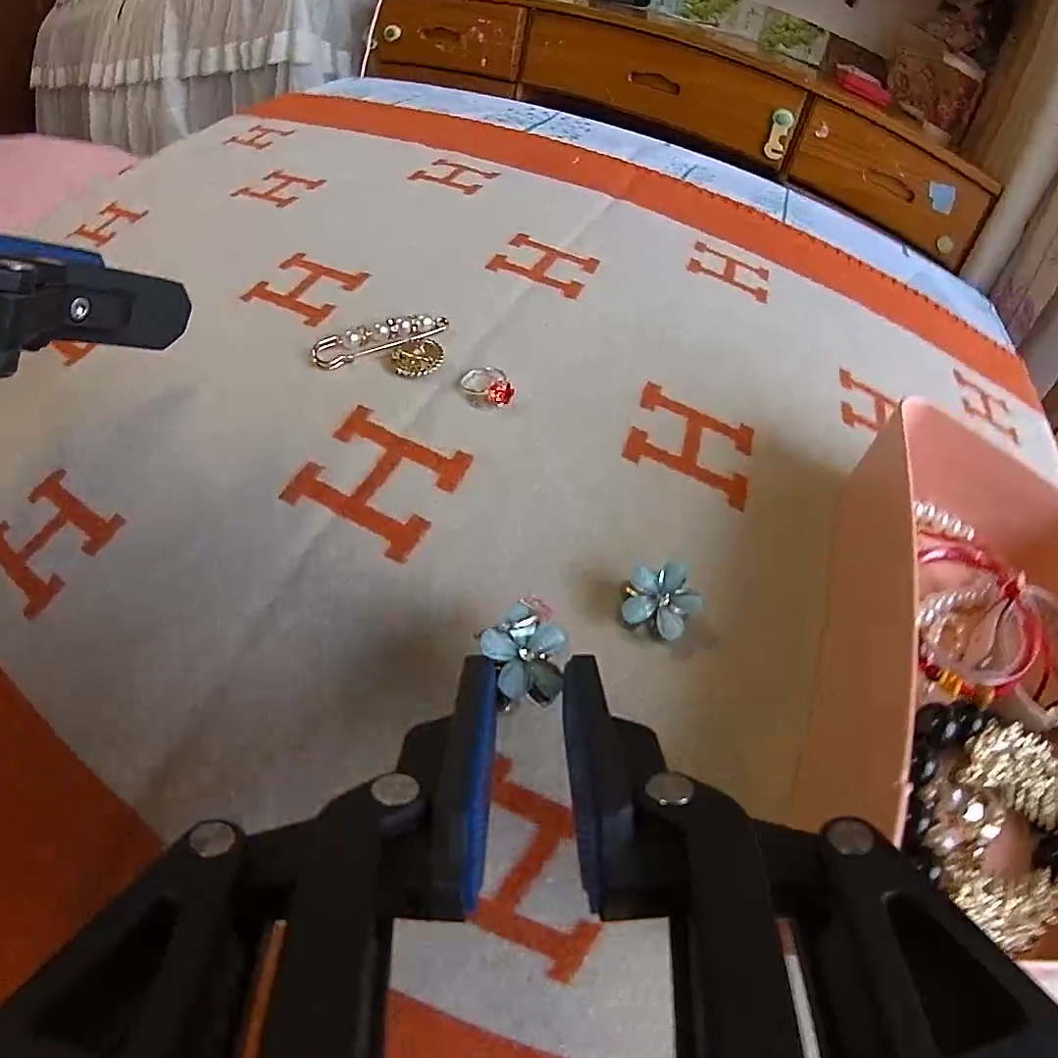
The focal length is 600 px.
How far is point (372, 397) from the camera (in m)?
0.199
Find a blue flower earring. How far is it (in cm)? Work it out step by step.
Position in the image: (527, 651)
Edges: (509, 608), (547, 705)
Size in pixels = √((547 − 509)² + (705 − 608)²) = 104 px
True size ≈ 2.5 cm
Distance from the camera = focal length × true size ÷ size in pixels = 600 × 2.5 ÷ 104 = 14.4 cm
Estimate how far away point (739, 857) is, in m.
0.062
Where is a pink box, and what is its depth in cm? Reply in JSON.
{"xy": [860, 627], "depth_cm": 14.4}
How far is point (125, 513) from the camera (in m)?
0.157
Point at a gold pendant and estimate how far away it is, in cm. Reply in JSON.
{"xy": [416, 359], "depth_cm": 21.2}
